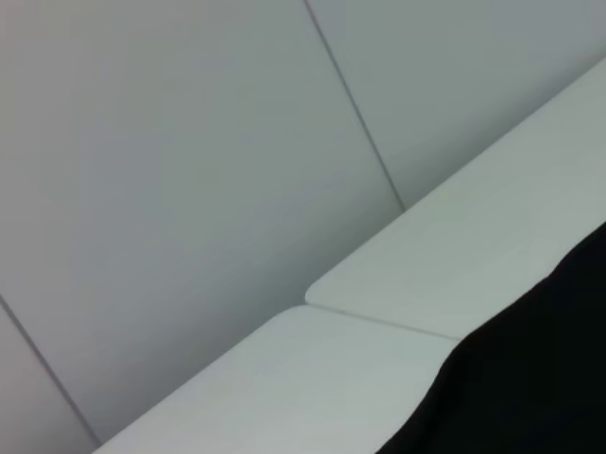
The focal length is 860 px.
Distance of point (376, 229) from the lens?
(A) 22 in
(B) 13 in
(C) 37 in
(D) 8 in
(C)
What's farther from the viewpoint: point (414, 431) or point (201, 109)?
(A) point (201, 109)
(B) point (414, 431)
(A)
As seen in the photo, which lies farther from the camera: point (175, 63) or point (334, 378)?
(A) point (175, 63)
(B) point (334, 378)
(A)
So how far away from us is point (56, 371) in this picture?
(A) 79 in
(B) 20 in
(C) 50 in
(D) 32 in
(D)
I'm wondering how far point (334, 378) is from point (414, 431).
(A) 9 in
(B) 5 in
(B)
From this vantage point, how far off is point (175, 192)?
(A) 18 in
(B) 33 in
(B)
